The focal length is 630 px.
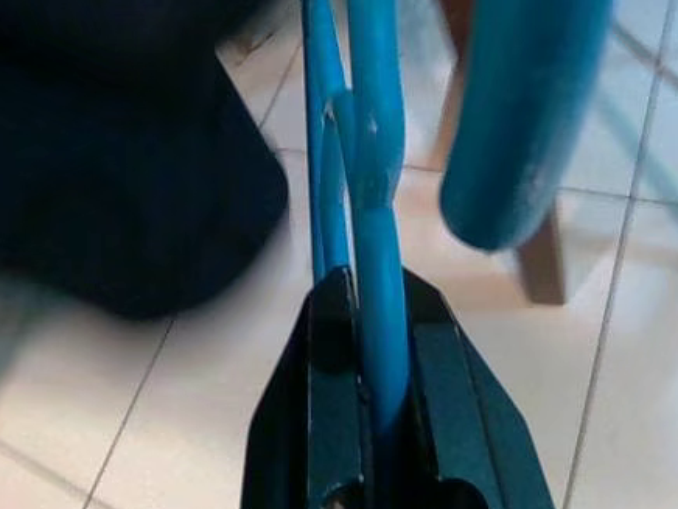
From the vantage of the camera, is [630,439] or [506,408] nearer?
[506,408]

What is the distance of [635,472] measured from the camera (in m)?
0.705

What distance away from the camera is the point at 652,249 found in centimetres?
78.3

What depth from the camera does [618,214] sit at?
81.6 cm

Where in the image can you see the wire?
(364,147)

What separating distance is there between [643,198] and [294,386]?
32.80 inches

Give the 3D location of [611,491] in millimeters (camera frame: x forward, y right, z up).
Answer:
(706, 287, -248)

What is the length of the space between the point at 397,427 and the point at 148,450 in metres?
0.970

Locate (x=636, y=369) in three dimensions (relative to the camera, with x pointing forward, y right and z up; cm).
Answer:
(74.2, 33.4, -12.8)

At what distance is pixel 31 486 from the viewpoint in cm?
103.6

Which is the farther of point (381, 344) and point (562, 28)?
point (381, 344)

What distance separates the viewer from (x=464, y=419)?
72 mm

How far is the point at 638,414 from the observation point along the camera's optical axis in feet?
2.374

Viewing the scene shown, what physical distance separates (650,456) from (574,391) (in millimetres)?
98

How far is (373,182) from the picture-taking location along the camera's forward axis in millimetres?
80

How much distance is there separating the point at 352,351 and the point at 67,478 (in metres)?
1.075

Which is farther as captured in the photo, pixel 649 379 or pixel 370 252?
pixel 649 379

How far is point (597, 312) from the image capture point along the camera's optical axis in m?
0.784
